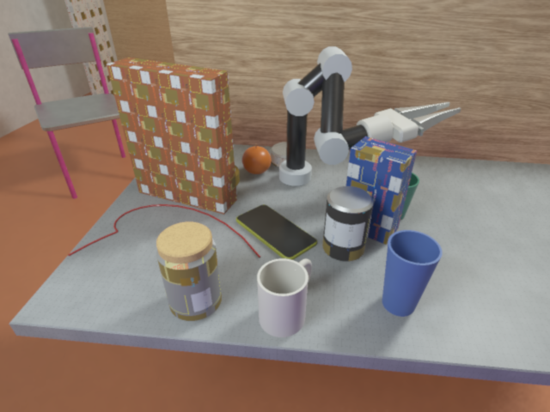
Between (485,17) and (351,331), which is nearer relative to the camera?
(351,331)

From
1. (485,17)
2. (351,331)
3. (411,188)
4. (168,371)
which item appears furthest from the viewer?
(168,371)

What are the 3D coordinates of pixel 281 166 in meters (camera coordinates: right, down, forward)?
(0.015, -0.089, 0.818)

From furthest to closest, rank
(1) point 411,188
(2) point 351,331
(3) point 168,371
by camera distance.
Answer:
1. (3) point 168,371
2. (1) point 411,188
3. (2) point 351,331

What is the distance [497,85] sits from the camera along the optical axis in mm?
966

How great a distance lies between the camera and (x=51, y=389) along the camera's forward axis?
1.309 metres

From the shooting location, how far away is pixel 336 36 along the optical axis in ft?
3.127

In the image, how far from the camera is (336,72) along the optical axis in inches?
26.73

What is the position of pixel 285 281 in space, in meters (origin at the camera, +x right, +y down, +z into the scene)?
(0.016, 0.109, 0.527)

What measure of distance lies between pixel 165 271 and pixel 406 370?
1.118ft

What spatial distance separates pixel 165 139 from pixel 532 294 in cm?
66.7

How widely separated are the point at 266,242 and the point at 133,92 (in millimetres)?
349

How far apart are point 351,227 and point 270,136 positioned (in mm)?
637

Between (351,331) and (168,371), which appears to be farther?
(168,371)

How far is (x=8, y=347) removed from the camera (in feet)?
4.748

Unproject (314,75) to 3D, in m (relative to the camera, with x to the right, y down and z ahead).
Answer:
(0.074, -0.247, 0.695)

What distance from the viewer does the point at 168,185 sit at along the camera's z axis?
74.7cm

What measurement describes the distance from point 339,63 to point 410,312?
44.9 centimetres

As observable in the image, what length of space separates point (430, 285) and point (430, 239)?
0.118 meters

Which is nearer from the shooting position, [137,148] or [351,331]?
[351,331]

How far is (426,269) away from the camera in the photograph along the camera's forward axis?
1.499 feet

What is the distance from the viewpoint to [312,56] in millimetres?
989

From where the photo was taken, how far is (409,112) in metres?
0.748
